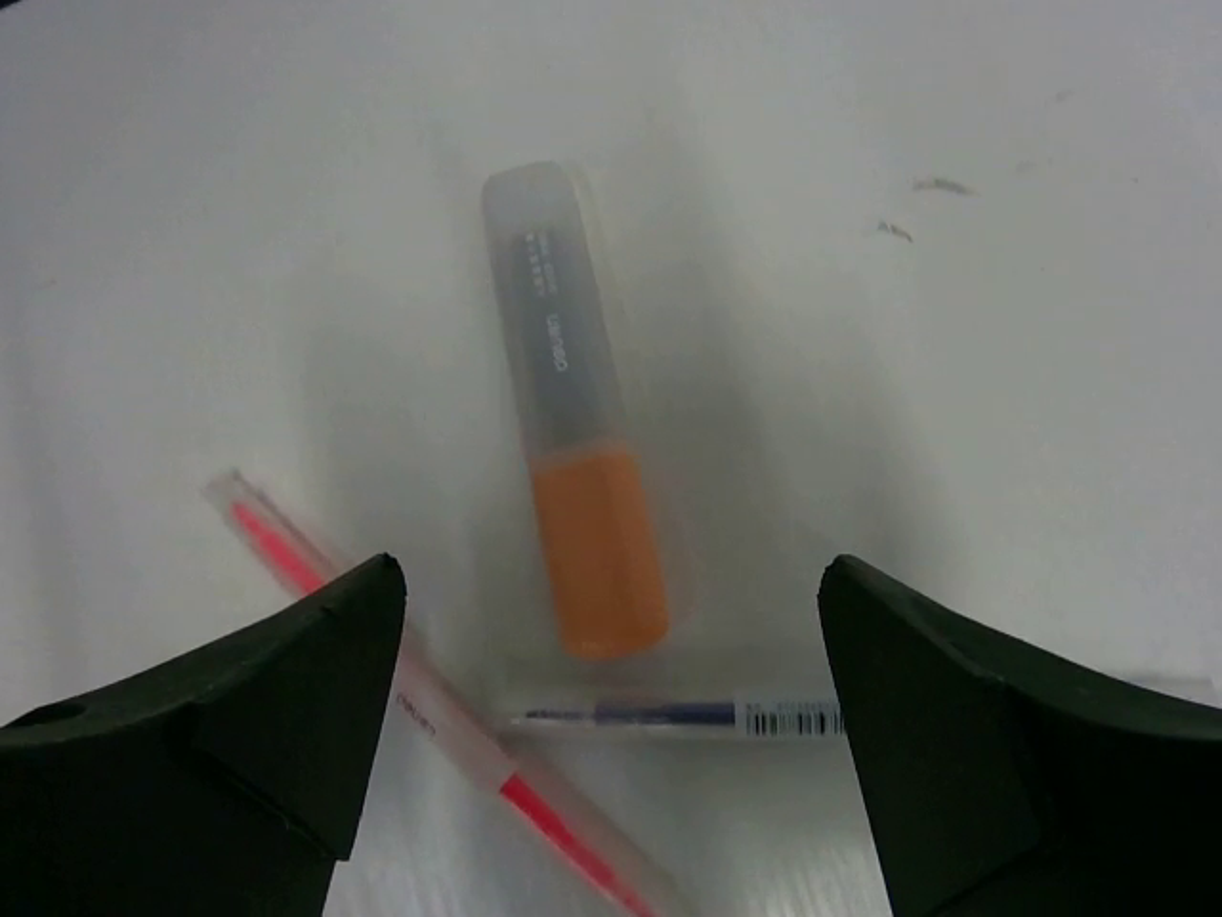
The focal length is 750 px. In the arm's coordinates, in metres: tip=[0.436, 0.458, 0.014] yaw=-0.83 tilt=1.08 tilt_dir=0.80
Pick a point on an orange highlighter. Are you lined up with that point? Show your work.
Orange highlighter: at (592, 507)
Going straight down, the gripper lands at: (615, 579)
Gap right in the image ≈ -0.004 m
Gap up in the image ≈ 0.015 m
Image right, in the arm's axes = (cos(yaw), sin(yaw)) = (cos(-0.83), sin(-0.83)) = (0.675, -0.738)
Image up, in the arm's axes = (-sin(yaw), cos(yaw)) = (0.738, 0.675)
Move = gap right * image right + gap up * image up = -0.004 * (0.675, -0.738) + 0.015 * (0.738, 0.675) = (0.008, 0.013) m
Goal = tip + move = (0.436, 0.458) + (0.008, 0.013) = (0.444, 0.471) m
Length of the move = sqrt(0.008^2 + 0.013^2) = 0.015 m
Lined up (within 0.02 m)? 0.015 < 0.02, so yes
